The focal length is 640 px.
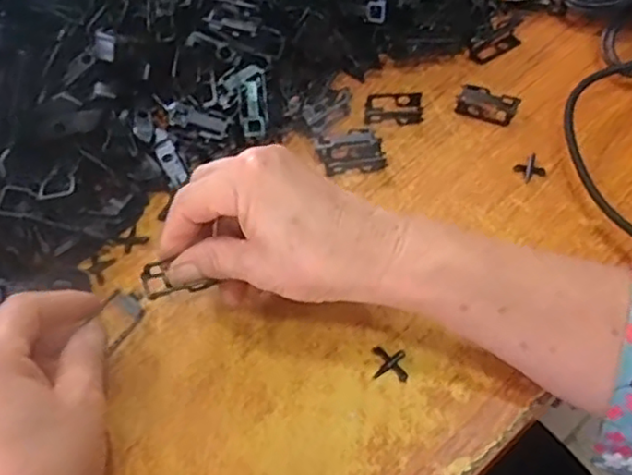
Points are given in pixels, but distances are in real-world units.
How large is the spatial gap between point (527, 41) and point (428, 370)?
267mm

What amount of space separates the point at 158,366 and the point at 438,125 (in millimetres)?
239

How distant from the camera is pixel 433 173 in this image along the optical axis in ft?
1.37

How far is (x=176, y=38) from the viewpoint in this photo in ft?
1.49

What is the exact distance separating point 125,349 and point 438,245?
0.19 meters

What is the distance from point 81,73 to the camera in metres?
0.45

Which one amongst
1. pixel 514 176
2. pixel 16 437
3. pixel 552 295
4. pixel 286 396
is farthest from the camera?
pixel 514 176

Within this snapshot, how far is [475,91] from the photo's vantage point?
1.421 ft

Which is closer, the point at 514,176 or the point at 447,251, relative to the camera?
the point at 447,251

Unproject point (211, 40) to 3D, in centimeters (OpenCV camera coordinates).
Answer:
(-7.1, -13.5, 44.0)

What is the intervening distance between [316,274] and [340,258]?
14mm

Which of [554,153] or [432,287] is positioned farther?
[554,153]

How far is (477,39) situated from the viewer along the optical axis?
463mm

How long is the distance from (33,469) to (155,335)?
11.8cm

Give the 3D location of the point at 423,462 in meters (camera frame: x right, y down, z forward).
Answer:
(0.053, 0.110, 0.317)

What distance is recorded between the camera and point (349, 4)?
1.535 feet

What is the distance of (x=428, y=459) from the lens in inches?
12.48

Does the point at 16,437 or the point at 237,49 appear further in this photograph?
the point at 237,49

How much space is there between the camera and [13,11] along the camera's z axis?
1.551 ft

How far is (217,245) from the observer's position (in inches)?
13.14

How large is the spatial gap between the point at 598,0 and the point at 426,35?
12.2cm

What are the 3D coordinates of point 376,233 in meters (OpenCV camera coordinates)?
(0.029, -0.002, 0.305)

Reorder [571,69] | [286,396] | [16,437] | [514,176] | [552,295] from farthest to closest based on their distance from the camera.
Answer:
[571,69] → [514,176] → [286,396] → [552,295] → [16,437]
